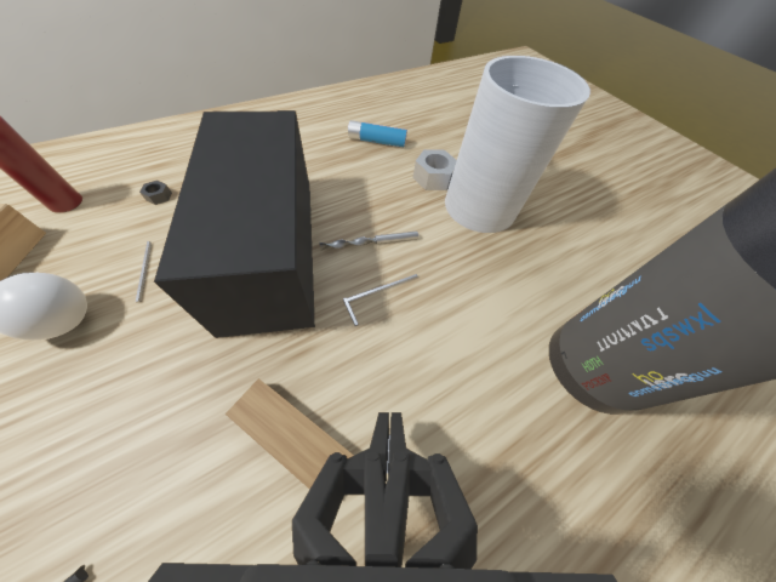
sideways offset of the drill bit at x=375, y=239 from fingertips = left by 0.016 meters
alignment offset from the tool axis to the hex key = left by 0.018 meters and up by 0.062 meters
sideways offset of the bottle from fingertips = right by 0.127 meters
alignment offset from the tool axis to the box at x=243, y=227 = left by 0.084 meters and up by 0.106 meters
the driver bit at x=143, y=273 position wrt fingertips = left by 0.192 meters, up by 0.077 meters and forward by 0.068 meters
